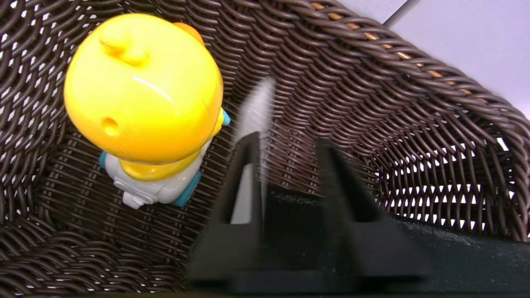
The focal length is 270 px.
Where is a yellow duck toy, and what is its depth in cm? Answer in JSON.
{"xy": [143, 87], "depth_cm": 7.6}
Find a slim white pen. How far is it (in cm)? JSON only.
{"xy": [256, 108], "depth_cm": 20.6}
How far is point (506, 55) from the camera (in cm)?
13.3
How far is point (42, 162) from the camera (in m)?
0.163
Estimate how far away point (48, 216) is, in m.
0.163
